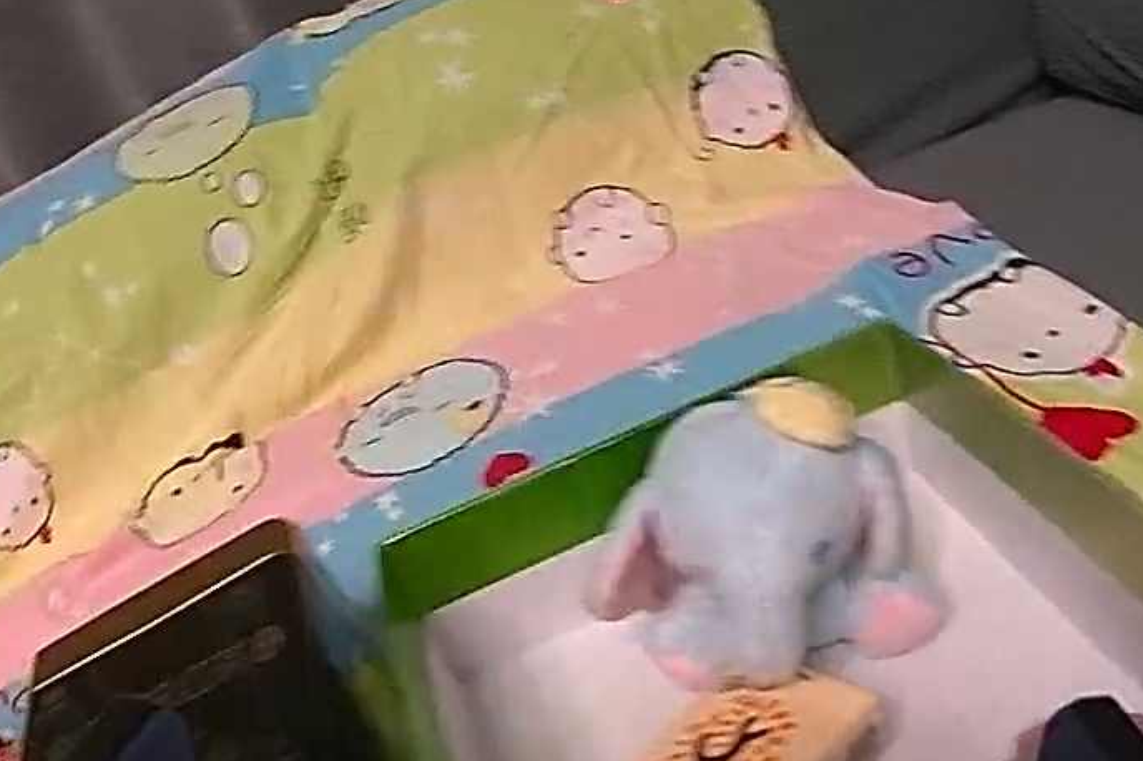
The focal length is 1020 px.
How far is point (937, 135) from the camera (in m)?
0.722
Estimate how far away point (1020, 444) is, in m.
0.297
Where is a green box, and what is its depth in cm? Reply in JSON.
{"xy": [1030, 489], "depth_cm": 30.1}
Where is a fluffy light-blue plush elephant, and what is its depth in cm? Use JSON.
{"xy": [763, 525], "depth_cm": 27.8}
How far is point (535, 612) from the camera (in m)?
0.365
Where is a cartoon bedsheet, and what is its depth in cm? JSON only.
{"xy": [504, 211], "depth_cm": 63.3}
